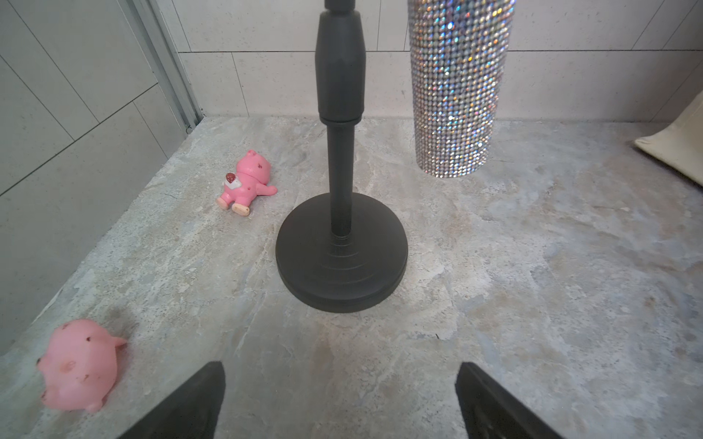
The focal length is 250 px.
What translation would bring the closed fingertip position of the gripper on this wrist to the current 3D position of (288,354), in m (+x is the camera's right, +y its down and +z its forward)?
(-0.035, 0.026, 0.067)

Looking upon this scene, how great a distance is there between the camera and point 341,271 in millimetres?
185

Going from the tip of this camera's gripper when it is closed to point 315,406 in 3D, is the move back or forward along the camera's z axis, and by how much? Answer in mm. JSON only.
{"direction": "forward", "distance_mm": 48}

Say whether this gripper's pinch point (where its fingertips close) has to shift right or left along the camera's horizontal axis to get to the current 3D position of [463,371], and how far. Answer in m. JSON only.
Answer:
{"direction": "right", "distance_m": 0.044}

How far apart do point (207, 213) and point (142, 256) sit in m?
0.062

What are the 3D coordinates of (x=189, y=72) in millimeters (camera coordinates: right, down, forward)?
(-225, -220, 365)

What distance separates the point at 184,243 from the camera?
220 millimetres

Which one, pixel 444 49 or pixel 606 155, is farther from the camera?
pixel 606 155

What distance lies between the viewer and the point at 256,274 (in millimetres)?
200

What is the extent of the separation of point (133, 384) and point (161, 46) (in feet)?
1.236

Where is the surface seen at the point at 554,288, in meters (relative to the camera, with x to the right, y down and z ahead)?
(0.164, 0.041, 0.188)

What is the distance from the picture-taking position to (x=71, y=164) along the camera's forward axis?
9.29 inches

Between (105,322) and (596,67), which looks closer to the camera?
(105,322)

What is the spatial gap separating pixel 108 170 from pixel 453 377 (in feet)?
1.226

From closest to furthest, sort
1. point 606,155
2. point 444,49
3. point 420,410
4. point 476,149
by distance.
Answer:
point 444,49 → point 476,149 → point 420,410 → point 606,155

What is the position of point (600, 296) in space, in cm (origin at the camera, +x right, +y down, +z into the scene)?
(19.3, 4.6, 18.2)

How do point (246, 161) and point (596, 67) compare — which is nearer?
point (246, 161)

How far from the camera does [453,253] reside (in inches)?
8.23

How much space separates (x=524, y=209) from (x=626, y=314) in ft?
0.336

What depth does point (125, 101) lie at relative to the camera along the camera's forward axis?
0.931 ft

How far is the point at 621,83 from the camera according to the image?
0.346m

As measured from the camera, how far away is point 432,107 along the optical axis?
0.363 feet

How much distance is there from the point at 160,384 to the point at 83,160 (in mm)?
233

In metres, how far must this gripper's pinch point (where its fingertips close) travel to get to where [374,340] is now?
0.077

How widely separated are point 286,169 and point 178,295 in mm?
161

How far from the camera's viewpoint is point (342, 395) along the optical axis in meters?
0.147

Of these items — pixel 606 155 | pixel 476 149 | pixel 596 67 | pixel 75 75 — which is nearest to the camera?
pixel 476 149
